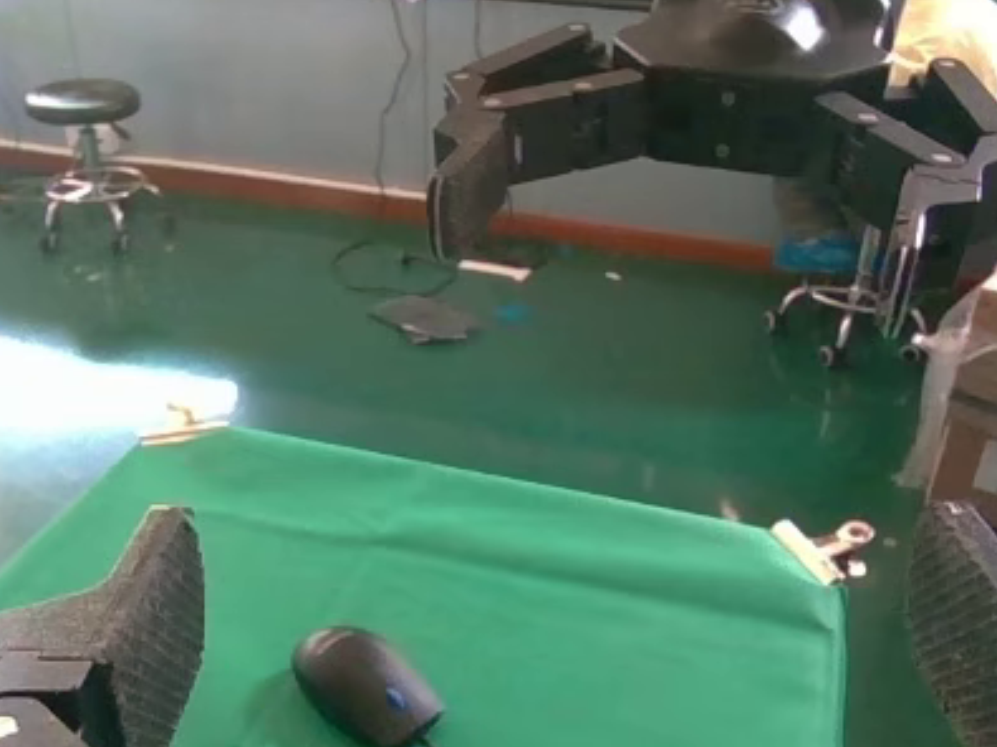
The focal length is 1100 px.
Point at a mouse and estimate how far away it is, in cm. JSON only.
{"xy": [367, 685], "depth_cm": 65.8}
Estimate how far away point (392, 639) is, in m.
0.736
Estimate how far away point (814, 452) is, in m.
2.689
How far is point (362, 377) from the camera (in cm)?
293.5
